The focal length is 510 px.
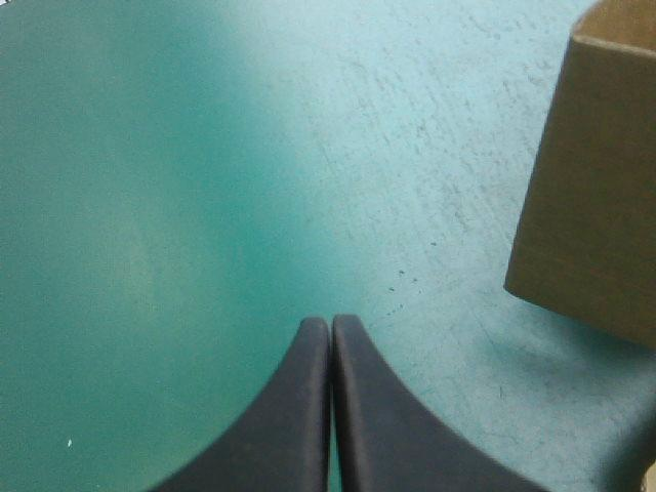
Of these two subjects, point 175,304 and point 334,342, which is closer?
point 334,342

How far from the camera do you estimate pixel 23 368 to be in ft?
1.216

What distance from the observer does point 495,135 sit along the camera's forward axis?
36.7cm

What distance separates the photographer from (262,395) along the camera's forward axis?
8.3cm

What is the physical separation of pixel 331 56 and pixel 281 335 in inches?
9.15

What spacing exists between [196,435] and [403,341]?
0.479ft

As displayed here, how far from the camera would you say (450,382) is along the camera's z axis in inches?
12.22

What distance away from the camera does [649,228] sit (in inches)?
7.37

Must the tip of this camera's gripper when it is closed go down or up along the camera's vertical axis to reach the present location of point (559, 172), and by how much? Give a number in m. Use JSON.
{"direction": "up", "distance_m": 0.050}

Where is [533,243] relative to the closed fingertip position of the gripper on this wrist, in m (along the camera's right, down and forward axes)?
(0.091, -0.022, 0.104)

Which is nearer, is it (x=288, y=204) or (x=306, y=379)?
(x=306, y=379)

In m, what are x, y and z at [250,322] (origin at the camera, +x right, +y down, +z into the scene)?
(-0.051, 0.070, 0.350)

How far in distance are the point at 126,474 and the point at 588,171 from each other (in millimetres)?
320

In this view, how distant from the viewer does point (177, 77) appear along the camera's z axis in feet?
1.466

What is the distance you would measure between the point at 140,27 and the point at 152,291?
0.261 m

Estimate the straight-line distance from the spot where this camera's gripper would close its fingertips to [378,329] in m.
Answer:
0.217

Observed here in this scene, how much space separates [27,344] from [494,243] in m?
0.342

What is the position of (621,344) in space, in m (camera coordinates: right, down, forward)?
(0.174, 0.073, 0.300)

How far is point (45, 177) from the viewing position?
43.3cm

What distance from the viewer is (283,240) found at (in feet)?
1.209

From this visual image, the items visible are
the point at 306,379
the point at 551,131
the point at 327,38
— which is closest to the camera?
the point at 306,379

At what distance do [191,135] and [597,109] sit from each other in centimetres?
32.4

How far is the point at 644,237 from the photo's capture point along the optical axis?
7.52 inches

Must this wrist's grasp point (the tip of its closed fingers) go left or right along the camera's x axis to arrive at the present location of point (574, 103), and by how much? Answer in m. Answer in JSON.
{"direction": "right", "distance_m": 0.082}

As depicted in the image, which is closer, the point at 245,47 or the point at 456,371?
the point at 456,371

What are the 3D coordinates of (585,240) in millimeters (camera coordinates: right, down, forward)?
(106, 8, 207)

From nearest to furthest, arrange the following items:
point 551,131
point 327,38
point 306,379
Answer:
1. point 306,379
2. point 551,131
3. point 327,38
